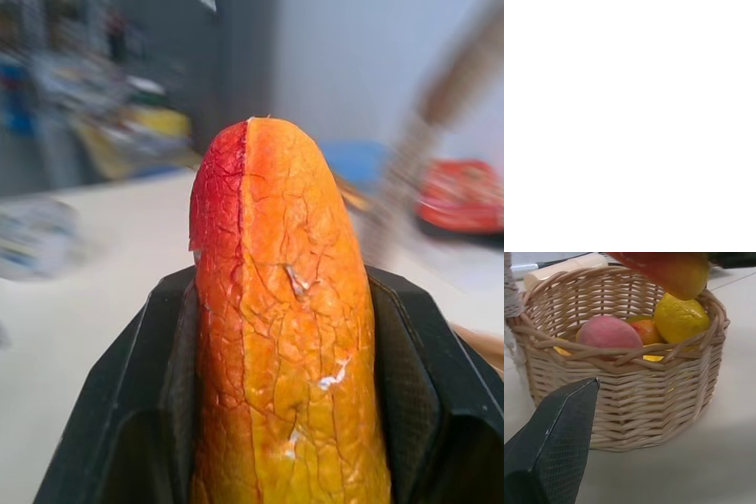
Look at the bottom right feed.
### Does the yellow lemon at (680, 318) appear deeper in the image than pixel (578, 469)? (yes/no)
yes

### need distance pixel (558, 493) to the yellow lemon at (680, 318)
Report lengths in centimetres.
23.7 centimetres

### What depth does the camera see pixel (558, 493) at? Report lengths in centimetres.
6.8 centimetres

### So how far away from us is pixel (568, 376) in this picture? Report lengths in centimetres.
20.5 centimetres

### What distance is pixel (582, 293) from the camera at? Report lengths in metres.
0.329 metres

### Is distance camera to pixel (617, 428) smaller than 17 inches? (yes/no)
yes

